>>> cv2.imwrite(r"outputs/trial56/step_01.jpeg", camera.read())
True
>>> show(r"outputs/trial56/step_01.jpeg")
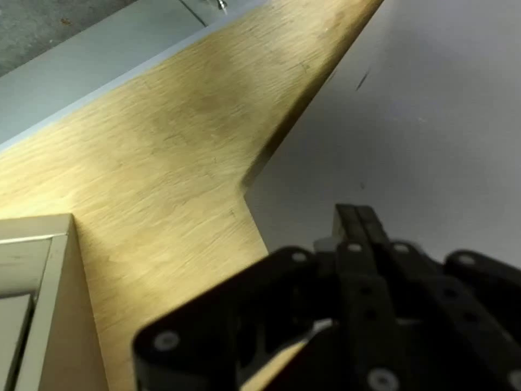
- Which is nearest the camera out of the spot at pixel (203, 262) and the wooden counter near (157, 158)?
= wooden counter near (157, 158)
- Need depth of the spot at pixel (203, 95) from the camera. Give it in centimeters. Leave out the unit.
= 42.5
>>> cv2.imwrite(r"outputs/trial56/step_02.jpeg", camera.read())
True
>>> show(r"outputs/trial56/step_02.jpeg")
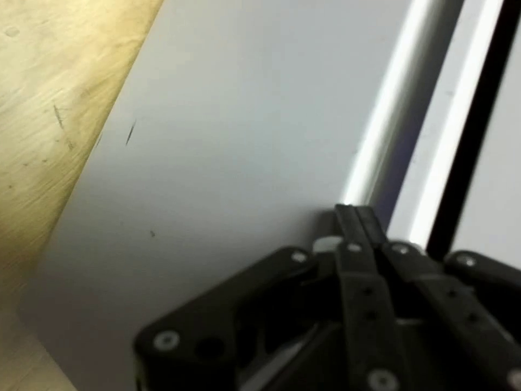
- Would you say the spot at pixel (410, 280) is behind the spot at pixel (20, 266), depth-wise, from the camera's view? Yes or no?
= no
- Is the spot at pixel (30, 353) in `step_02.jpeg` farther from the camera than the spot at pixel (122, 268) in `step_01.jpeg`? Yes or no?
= no
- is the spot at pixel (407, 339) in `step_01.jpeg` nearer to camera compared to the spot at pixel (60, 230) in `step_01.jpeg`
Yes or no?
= yes
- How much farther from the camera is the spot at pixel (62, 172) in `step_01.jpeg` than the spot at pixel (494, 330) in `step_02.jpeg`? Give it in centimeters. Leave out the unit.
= 34.7
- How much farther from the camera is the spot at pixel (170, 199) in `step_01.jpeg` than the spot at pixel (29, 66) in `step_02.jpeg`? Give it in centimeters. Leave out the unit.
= 11.5
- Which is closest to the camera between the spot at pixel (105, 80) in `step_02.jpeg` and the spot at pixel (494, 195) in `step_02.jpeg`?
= spot at pixel (494, 195) in `step_02.jpeg`
